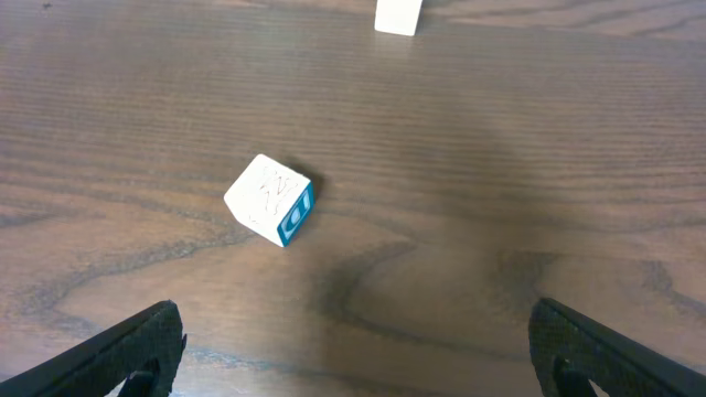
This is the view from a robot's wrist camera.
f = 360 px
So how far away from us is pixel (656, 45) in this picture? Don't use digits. Ten inches.
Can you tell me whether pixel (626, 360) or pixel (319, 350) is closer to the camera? Pixel (626, 360).
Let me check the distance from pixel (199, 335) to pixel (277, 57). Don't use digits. Seven inches.
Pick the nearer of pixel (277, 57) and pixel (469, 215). Pixel (469, 215).
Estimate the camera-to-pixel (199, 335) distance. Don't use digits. Six inches.
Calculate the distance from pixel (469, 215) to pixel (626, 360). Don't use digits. Five inches.
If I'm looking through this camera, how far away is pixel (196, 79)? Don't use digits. Nine inches.
